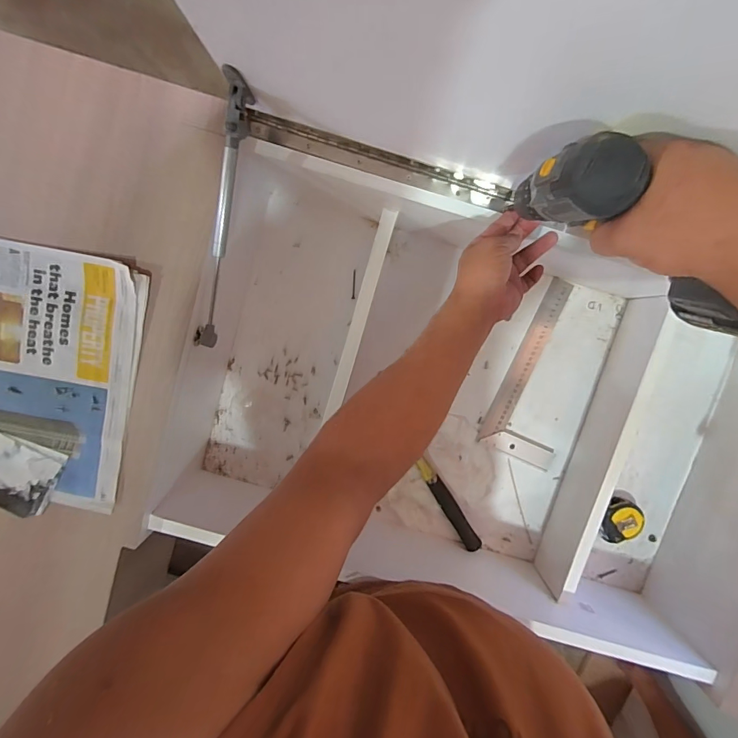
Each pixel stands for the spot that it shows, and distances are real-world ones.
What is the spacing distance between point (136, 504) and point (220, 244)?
0.344 m

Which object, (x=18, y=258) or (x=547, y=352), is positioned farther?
(x=547, y=352)

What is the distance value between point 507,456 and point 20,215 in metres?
0.764

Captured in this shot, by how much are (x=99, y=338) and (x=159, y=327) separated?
7.3 centimetres

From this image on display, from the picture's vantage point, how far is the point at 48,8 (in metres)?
1.103

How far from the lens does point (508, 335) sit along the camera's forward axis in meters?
0.672

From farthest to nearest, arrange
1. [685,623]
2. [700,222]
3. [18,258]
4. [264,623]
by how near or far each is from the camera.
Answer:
[685,623] > [18,258] > [700,222] > [264,623]

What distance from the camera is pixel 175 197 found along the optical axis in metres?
0.463

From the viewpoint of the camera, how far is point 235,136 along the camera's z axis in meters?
0.419

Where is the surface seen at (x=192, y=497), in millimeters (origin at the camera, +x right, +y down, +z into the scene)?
(-300, 218, 682)

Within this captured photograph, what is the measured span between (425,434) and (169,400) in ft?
1.070

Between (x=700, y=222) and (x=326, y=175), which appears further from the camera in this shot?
(x=326, y=175)

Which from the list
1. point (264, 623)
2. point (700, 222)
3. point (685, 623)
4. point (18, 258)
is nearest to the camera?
point (264, 623)

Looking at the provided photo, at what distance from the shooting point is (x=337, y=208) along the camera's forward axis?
2.059 ft

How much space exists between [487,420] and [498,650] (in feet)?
1.359

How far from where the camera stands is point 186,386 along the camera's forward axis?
52.4 centimetres

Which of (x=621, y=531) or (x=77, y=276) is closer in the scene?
(x=77, y=276)

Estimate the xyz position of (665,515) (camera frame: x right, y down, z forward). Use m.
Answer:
(0.521, 0.258, 0.702)

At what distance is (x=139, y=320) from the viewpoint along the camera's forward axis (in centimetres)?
48.0

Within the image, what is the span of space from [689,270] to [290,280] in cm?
53.1

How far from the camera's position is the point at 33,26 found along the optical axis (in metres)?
1.133

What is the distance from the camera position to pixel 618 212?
0.282m

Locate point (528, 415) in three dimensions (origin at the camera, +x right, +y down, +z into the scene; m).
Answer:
(0.274, 0.080, 0.686)
